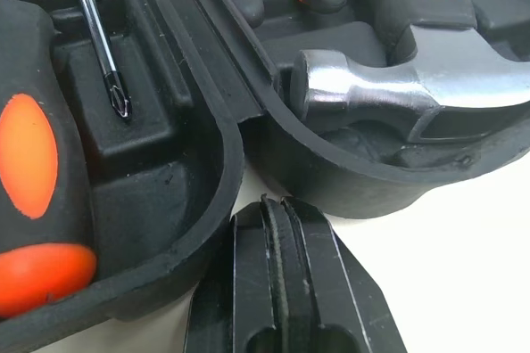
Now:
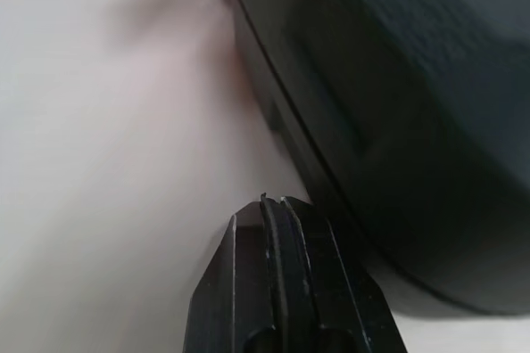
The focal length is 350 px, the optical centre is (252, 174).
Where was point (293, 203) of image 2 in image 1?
on the gripper
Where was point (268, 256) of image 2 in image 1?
on the gripper
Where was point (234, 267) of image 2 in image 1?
on the gripper
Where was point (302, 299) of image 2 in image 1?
on the gripper
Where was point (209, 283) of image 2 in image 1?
on the gripper
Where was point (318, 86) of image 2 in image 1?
moved
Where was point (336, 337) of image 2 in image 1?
on the gripper
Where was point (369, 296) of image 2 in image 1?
on the gripper
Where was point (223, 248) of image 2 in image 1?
on the gripper
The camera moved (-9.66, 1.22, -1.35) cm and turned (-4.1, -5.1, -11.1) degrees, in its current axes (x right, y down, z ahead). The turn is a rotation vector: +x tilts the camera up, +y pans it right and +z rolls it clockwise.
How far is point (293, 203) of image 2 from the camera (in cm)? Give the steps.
Match in image 1: it moves with the camera, so can't triangulate
Estimated depth ~ 8.3 cm
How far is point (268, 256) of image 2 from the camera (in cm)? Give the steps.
Match in image 1: it moves with the camera, so can't triangulate
Estimated depth ~ 6.5 cm
